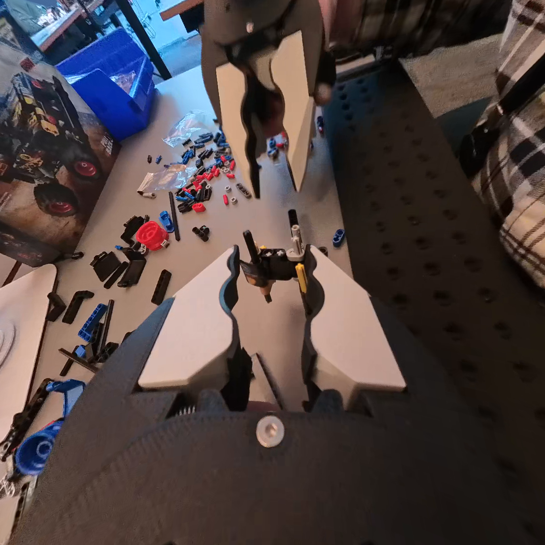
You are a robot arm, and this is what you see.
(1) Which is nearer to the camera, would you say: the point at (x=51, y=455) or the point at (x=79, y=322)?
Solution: The point at (x=51, y=455), it seems.
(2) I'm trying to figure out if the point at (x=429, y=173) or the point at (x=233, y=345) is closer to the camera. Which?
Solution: Looks like the point at (x=233, y=345).
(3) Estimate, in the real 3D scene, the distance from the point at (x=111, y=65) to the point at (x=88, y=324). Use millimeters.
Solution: Just about 601 mm.
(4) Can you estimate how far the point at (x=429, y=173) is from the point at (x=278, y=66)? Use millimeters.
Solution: They're about 147 mm apart.
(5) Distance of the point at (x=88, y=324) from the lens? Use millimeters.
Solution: Close to 253 mm.
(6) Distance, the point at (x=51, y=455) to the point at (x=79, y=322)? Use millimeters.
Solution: That's roughly 286 mm.
